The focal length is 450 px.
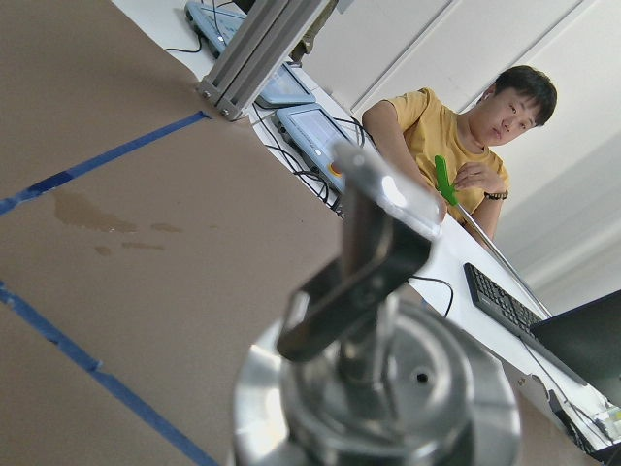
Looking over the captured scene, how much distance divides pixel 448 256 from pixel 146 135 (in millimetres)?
827

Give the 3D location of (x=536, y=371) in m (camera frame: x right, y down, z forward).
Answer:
(0.515, 0.321, 1.028)

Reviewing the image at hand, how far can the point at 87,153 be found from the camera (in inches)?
16.11

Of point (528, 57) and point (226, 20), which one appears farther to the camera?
point (528, 57)

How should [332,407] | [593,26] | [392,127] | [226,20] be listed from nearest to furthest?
1. [332,407]
2. [226,20]
3. [392,127]
4. [593,26]

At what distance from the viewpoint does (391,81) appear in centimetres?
233.9

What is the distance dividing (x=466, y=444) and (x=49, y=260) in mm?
300

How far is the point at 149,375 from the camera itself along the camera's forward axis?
32.0 centimetres

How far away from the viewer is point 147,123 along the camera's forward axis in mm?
491

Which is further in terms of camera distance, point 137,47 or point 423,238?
point 137,47

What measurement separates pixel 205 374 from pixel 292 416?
205mm

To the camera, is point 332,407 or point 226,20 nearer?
point 332,407

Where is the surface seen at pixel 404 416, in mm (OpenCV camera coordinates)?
(32, 65, 158)

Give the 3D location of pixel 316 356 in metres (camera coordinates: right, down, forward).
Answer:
(0.002, 0.046, 0.163)

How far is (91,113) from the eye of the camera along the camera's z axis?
17.52 inches

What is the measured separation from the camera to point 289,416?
0.543 ft

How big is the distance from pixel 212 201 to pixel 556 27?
2173 millimetres

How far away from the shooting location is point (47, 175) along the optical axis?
14.41 inches

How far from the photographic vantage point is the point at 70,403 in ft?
0.91

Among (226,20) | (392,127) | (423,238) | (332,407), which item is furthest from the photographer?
(392,127)

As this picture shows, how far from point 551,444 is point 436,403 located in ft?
2.06

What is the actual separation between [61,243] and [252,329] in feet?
0.57

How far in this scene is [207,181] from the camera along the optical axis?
499 millimetres
